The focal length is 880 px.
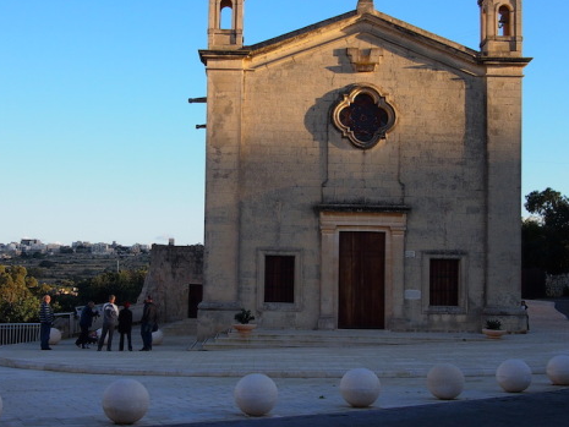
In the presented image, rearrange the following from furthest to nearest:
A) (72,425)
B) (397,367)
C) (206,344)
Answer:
1. (206,344)
2. (397,367)
3. (72,425)

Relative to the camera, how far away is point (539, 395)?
13.8m

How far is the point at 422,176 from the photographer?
2523 centimetres

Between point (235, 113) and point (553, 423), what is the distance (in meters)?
15.7

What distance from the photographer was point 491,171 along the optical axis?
82.1 feet

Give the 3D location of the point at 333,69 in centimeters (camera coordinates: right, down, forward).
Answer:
(141, -416, 2550)

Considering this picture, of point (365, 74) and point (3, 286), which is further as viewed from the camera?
point (3, 286)

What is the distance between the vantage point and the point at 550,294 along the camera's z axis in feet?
173

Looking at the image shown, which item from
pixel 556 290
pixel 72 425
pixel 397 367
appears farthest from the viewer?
pixel 556 290

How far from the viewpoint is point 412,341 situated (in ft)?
78.2

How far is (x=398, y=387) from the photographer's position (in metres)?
15.2

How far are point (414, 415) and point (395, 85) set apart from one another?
49.9 ft

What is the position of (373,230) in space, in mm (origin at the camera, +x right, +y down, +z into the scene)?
(2519, 481, 25014)

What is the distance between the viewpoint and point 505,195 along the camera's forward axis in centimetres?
2497

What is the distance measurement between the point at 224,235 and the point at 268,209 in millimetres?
1448

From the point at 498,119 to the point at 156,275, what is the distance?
1455 centimetres

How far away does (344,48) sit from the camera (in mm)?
25595

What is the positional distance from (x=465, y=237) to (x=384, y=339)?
3901mm

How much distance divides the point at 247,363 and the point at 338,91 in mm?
9957

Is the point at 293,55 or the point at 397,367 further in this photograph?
the point at 293,55

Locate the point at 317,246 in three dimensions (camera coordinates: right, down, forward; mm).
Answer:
(929, 928, 24939)

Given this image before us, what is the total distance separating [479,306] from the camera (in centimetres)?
2493

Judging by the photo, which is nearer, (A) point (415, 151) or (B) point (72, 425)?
(B) point (72, 425)
